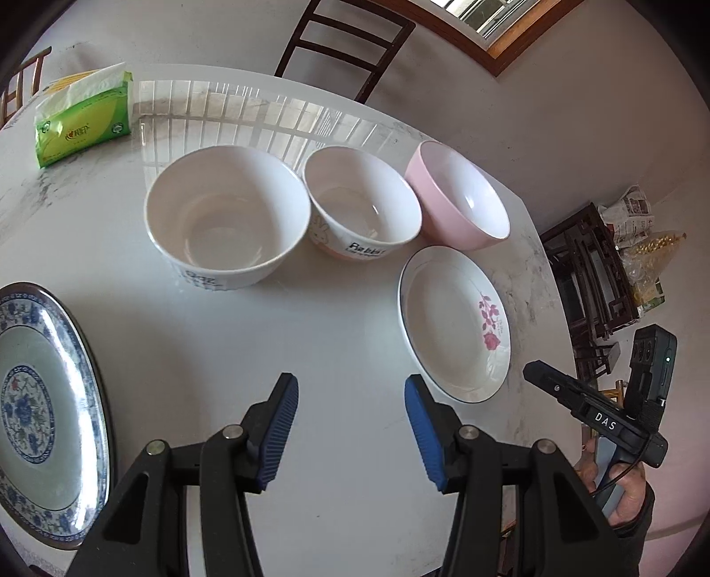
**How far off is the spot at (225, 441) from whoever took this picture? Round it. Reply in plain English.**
Seen from the camera, the spot at (225, 441) lies at a depth of 7 cm.

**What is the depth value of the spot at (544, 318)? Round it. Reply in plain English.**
The distance from the camera to the spot at (544, 318) comes out to 43 cm.

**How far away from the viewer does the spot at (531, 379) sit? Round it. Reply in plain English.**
Measured from the camera, the spot at (531, 379) is 21 cm away.

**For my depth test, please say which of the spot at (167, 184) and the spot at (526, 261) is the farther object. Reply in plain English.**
Measured from the camera, the farther of the spot at (167, 184) and the spot at (526, 261) is the spot at (526, 261).

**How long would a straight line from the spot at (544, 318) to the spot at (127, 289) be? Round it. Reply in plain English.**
The spot at (544, 318) and the spot at (127, 289) are 62 cm apart.

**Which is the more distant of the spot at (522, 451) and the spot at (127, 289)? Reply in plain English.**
From the camera's viewpoint, the farther of the spot at (522, 451) and the spot at (127, 289) is the spot at (127, 289).

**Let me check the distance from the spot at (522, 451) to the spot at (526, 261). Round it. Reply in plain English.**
Taking depth into account, the spot at (522, 451) and the spot at (526, 261) are 54 cm apart.

